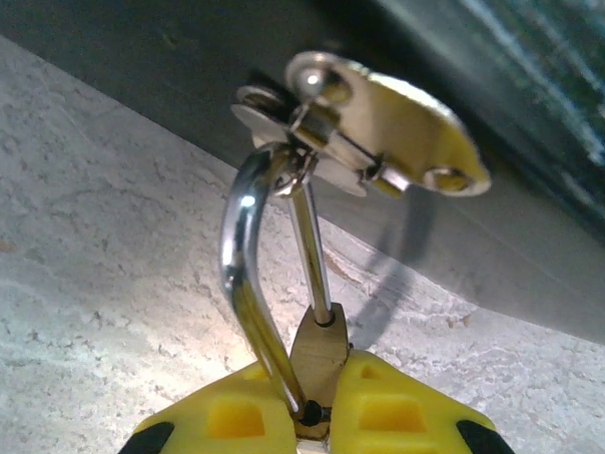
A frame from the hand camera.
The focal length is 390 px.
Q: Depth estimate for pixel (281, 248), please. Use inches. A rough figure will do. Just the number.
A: 5
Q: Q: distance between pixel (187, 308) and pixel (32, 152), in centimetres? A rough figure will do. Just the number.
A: 5
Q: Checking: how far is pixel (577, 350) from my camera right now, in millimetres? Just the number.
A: 177
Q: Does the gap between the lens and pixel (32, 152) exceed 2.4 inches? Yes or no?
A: Yes.
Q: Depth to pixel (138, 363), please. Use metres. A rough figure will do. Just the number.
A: 0.10
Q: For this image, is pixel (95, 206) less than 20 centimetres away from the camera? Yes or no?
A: Yes.
